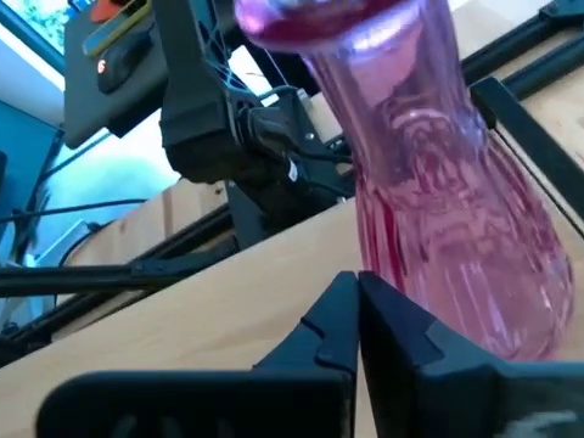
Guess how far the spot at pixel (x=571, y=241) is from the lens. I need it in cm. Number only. 15.2
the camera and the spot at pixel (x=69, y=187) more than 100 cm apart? yes
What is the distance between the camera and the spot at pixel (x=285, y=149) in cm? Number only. 34.9
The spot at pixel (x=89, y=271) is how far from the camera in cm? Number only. 39.7
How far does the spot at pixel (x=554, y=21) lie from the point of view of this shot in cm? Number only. 37.9
